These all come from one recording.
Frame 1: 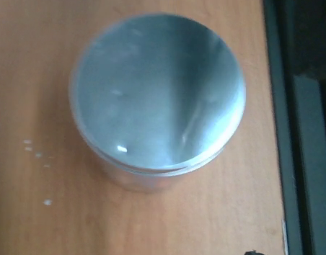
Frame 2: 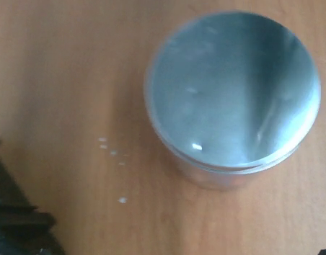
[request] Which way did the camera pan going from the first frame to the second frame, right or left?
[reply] left
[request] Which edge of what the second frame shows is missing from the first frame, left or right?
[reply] left
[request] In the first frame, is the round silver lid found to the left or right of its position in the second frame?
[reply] left
